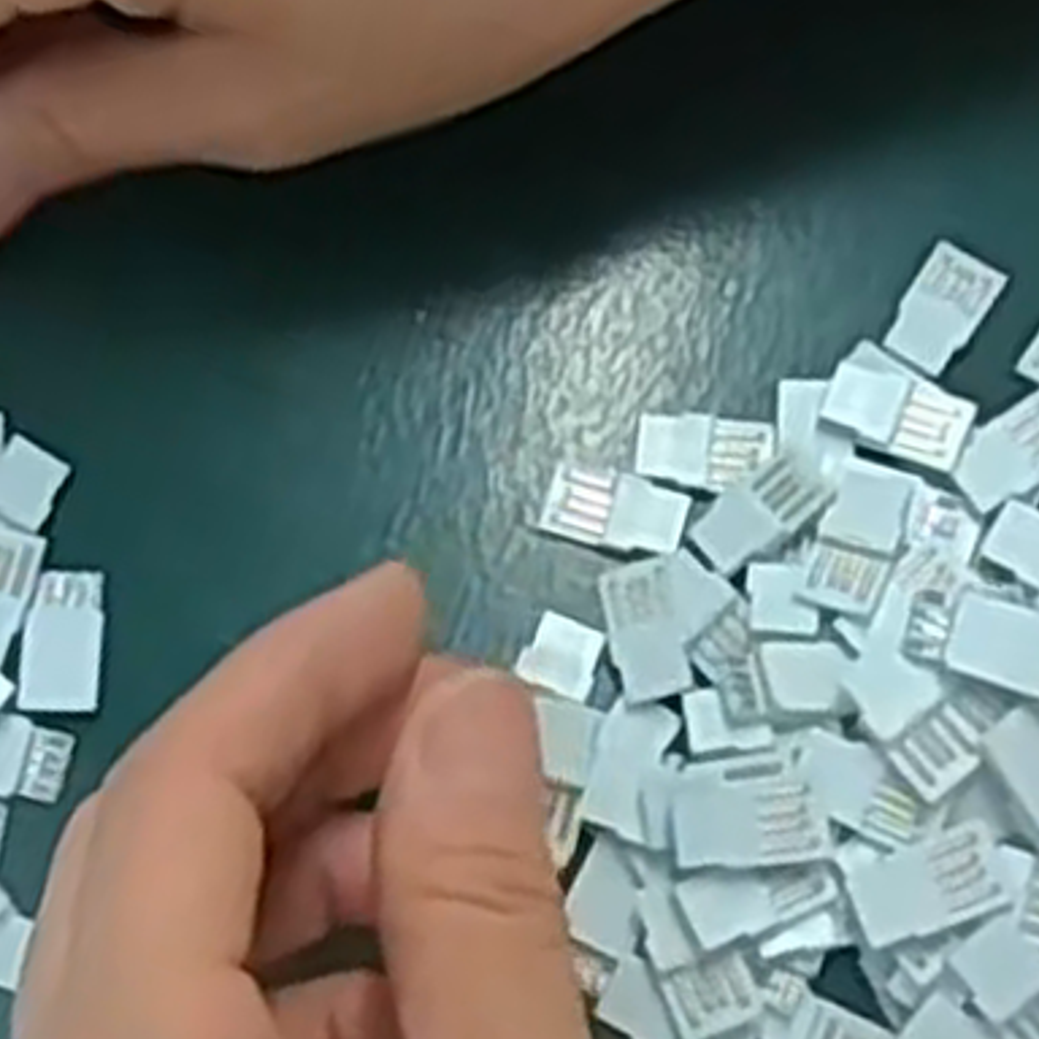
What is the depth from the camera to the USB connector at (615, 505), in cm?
28.9
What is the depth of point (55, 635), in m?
0.284
